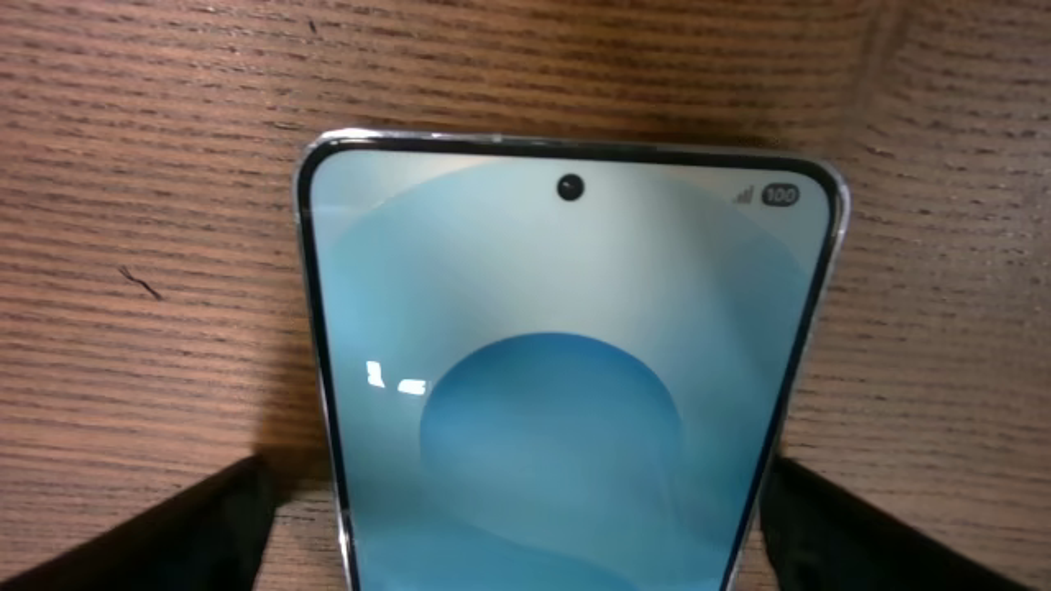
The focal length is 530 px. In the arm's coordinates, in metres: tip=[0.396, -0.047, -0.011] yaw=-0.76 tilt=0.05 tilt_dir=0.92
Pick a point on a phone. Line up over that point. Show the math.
Phone: at (564, 286)
Where the gripper would land: (521, 485)
Error right in the picture ≈ 0.007 m
Error up in the picture ≈ 0.041 m
Picture right, in the arm's axes = (cos(yaw), sin(yaw)) = (cos(-0.76), sin(-0.76)) = (0.725, -0.689)
Picture up, in the arm's axes = (-sin(yaw), cos(yaw)) = (0.689, 0.725)
Move = error right × picture right + error up × picture up = 0.007 × (0.725, -0.689) + 0.041 × (0.689, 0.725) = (0.033, 0.025) m
Target = tip + move = (0.396, -0.047) + (0.033, 0.025) = (0.429, -0.022) m
Distance to move = √(0.033² + 0.025²) = 0.041 m
Lined up before moving (within 0.02 m)? 0.041 ≥ 0.02, so no
